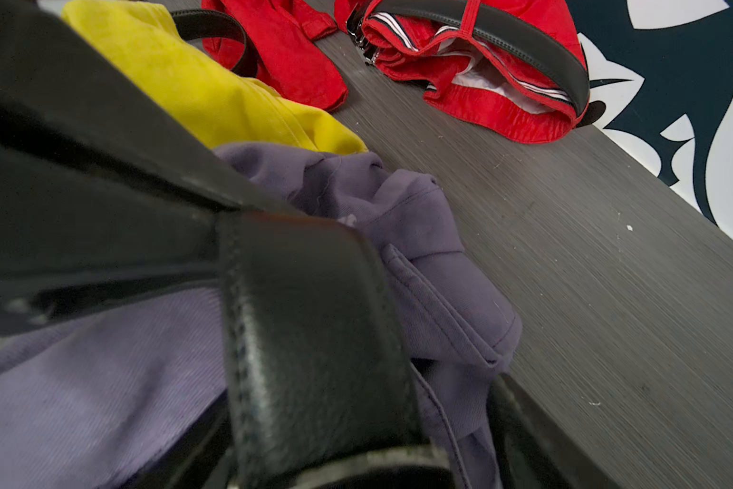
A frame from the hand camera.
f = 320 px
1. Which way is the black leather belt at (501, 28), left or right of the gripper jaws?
Right.
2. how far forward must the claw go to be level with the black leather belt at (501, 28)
29.3cm.
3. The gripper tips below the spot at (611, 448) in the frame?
No.
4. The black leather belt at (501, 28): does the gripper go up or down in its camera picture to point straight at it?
Up.
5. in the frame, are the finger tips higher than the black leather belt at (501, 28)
No.
